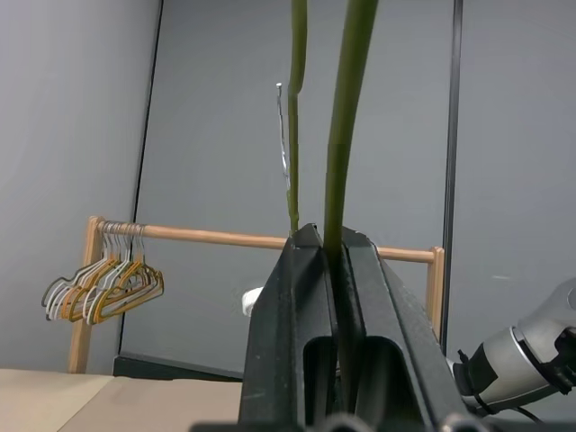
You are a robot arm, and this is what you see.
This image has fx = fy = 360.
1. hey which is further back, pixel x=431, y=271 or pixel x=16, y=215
Pixel x=16, y=215.
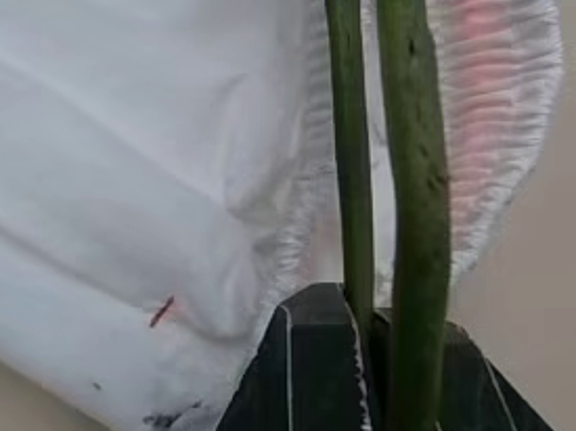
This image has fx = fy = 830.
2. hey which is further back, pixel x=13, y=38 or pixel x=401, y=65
Pixel x=13, y=38.
